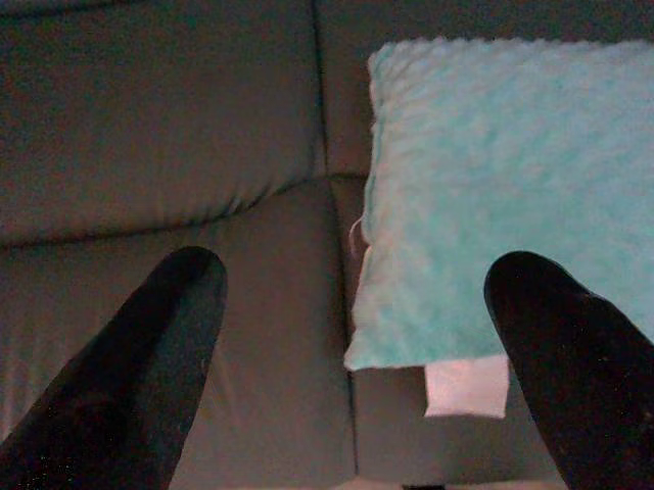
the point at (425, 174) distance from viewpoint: 11.1 inches
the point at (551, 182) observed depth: 10.7 inches
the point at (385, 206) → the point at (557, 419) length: 8.7 inches
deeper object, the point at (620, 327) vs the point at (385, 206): the point at (385, 206)
